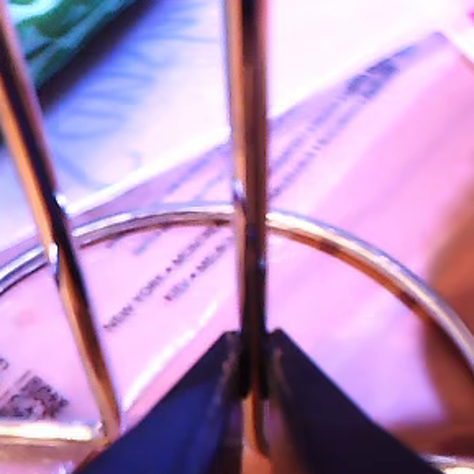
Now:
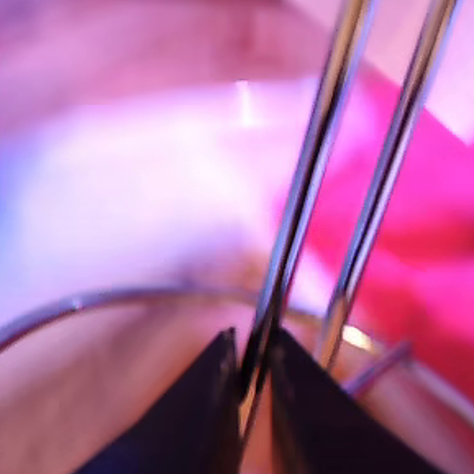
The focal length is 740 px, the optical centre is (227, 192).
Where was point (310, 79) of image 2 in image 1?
out of view
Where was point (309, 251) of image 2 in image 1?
out of view
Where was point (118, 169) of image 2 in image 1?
out of view
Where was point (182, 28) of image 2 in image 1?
out of view
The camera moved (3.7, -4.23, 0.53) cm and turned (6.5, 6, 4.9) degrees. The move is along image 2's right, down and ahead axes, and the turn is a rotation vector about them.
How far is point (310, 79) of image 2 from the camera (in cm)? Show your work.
Match in image 1: out of view, so can't triangulate
Depth by eye ≈ 33.3 cm
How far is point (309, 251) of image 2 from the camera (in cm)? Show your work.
Match in image 1: out of view, so can't triangulate
Depth by eye ≈ 24.5 cm
